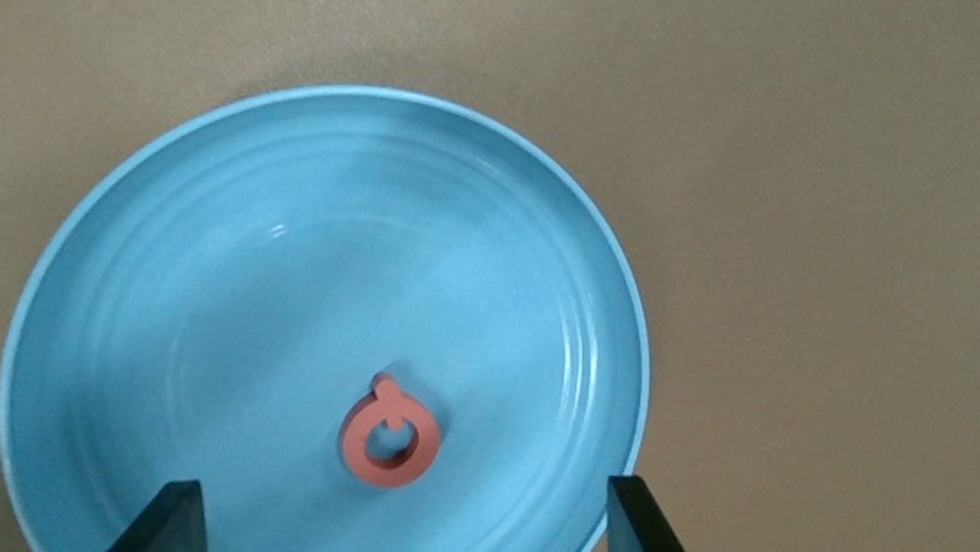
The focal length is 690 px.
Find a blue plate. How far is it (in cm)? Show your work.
Pixel: (305, 243)
Edge pixels: (2, 373), (648, 373)
Size in pixels = 648 - 2 = 646 px
True size ≈ 19.4 cm
Depth = focal length * true size / size in pixels = 690 * 19.4 / 646 = 20.7 cm
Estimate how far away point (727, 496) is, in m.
0.278
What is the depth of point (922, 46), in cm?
26.6
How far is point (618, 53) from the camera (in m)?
0.239
